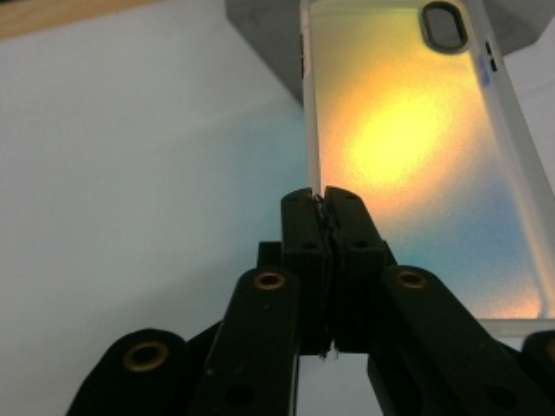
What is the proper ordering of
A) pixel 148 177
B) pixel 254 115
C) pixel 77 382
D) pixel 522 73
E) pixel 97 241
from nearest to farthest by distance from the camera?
pixel 77 382
pixel 97 241
pixel 148 177
pixel 254 115
pixel 522 73

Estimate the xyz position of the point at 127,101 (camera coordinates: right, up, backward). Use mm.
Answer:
(-106, 75, -266)

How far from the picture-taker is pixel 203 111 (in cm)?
26.1

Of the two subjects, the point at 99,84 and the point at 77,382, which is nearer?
the point at 77,382

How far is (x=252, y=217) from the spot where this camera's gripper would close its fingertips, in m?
0.106

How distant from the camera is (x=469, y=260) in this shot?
0.314 feet

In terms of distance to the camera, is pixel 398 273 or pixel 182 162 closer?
pixel 398 273

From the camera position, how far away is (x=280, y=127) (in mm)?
254

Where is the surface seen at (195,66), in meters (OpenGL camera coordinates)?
(-0.062, 0.107, -0.286)

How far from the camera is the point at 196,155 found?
0.241m

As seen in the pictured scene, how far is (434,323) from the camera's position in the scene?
0.059 meters

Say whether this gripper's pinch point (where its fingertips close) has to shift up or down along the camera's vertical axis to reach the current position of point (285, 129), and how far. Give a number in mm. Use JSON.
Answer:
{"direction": "up", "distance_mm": 61}

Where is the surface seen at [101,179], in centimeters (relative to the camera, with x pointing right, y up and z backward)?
(-10.7, 1.7, -23.0)

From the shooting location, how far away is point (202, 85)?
0.275m

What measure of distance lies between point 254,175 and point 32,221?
129mm

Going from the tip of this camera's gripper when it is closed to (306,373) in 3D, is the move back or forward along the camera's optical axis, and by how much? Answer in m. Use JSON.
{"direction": "forward", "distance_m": 0.059}

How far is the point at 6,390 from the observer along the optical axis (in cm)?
16.8

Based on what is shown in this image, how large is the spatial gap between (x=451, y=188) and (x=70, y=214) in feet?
0.662

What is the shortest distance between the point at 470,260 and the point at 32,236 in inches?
8.58

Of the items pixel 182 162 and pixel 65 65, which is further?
pixel 65 65

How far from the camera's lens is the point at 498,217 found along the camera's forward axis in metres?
0.100

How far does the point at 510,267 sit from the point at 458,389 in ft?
0.197

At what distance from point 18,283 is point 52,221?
0.038 metres

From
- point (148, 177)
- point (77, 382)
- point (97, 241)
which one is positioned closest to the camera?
point (77, 382)

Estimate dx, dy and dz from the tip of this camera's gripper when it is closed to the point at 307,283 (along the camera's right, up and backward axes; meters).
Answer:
(-0.005, -0.008, 0.036)

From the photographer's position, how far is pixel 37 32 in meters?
0.309

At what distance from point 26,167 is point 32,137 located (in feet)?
0.081
